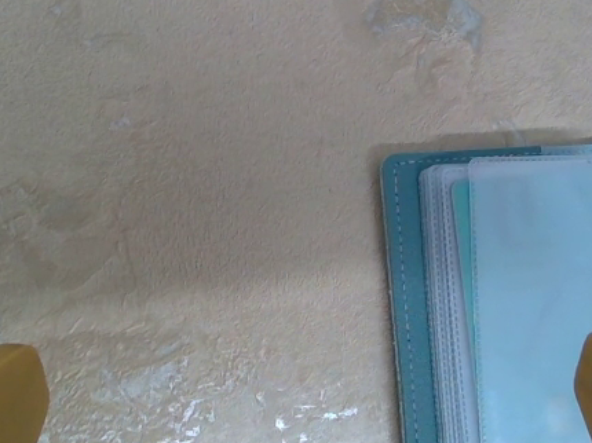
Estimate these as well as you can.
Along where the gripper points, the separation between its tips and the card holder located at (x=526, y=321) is 5.9 cm.
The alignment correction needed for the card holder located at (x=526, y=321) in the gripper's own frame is 6.9 cm to the right and 4.4 cm down.
